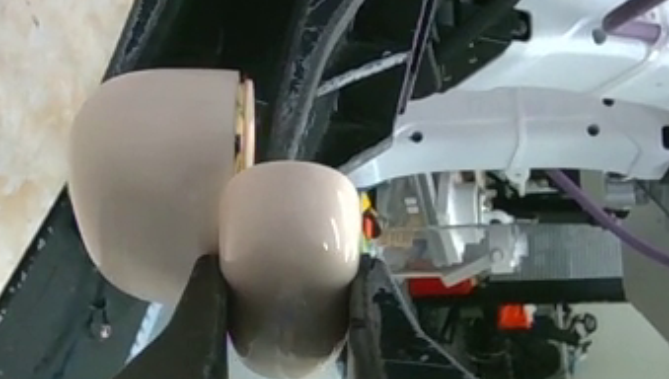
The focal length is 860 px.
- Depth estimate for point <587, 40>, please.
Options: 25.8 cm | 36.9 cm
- 36.9 cm
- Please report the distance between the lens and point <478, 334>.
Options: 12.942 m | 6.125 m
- 6.125 m
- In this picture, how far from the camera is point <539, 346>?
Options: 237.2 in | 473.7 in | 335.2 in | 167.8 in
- 237.2 in
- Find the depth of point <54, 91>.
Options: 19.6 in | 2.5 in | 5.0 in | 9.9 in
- 19.6 in
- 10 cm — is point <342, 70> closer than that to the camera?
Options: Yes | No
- No
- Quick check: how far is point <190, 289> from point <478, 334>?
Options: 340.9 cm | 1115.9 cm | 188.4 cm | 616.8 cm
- 616.8 cm
